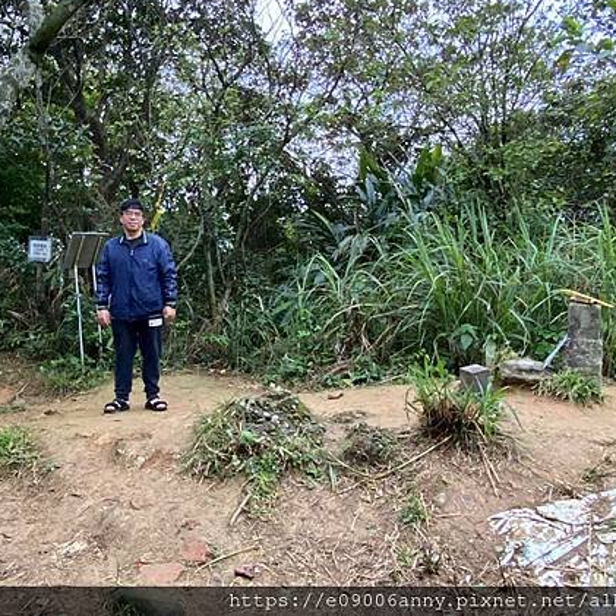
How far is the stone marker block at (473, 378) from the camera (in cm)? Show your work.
Edges: (459, 378), (492, 378)
Physical size: about 18.1 cm
Apparent size = 492 - 459 = 33 px
Focal length: about 590 px
Depth = focal length * physical size / apparent size = 590 * 18.1 / 33 = 323.6 cm
